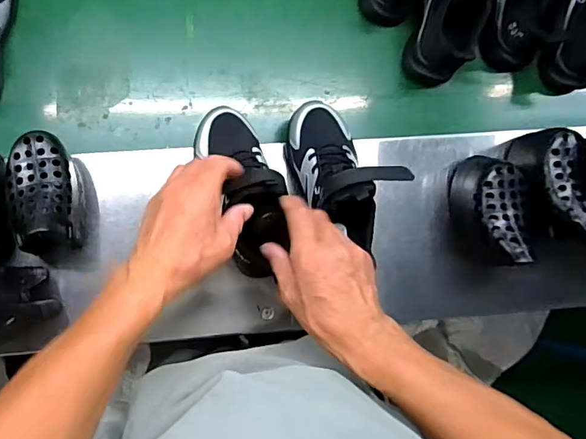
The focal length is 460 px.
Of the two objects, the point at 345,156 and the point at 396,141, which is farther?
the point at 396,141

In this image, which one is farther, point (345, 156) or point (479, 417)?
point (345, 156)

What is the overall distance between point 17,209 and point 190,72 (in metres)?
0.278

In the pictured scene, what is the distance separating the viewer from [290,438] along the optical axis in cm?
32.9

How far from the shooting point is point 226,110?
0.532 meters

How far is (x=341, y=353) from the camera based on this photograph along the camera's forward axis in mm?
418

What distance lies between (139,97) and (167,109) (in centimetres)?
3.9

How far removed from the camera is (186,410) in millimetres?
374

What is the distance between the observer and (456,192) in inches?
24.63

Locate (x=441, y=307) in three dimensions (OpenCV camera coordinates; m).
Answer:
(0.192, 0.115, 0.685)

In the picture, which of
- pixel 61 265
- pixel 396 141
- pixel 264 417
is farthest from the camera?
pixel 396 141

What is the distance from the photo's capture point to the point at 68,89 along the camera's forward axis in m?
0.541

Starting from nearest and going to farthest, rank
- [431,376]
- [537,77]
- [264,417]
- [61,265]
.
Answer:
[264,417] < [431,376] < [61,265] < [537,77]

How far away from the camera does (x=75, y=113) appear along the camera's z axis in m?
0.545

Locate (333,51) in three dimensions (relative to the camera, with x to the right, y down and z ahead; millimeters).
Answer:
(52, -231, 631)

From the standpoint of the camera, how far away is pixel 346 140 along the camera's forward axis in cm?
56.9

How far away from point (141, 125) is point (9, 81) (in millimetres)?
179

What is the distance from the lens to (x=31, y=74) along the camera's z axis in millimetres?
531

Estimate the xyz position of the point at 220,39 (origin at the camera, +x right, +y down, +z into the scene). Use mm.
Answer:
(-98, -242, 590)

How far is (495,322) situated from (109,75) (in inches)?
43.92

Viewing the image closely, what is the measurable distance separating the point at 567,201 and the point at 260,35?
0.412 metres

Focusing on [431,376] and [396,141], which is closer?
[431,376]

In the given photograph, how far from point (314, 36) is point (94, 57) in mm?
297
